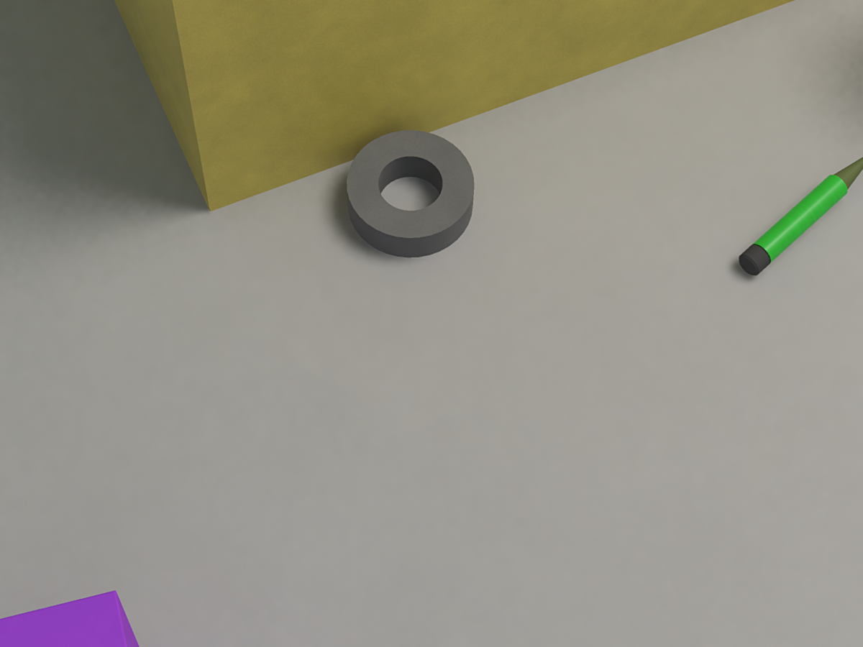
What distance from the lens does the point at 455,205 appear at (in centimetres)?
87.2

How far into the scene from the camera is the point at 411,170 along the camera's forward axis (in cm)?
89.7

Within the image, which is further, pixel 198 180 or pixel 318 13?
pixel 198 180

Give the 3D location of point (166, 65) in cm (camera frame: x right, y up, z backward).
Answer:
(-12.6, 12.2, -84.2)

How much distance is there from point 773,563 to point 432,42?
0.292 metres

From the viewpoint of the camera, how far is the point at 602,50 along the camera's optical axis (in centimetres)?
92.0

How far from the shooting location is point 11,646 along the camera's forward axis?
706 millimetres

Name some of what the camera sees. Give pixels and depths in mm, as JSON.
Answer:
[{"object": "marker", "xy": [799, 219], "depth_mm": 879}]

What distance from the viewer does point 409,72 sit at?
862 millimetres

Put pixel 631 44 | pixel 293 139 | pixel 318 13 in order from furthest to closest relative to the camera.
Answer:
pixel 631 44, pixel 293 139, pixel 318 13

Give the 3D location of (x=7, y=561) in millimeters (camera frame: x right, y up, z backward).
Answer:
(-192, -108, -801)

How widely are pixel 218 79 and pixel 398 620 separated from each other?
0.842 ft

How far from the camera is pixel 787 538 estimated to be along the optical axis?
81.2 centimetres

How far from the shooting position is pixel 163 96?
35.40 inches

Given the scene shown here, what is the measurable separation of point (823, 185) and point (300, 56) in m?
0.273

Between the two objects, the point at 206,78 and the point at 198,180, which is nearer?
the point at 206,78

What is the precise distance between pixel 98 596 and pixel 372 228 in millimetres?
242

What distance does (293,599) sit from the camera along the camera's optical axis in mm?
795
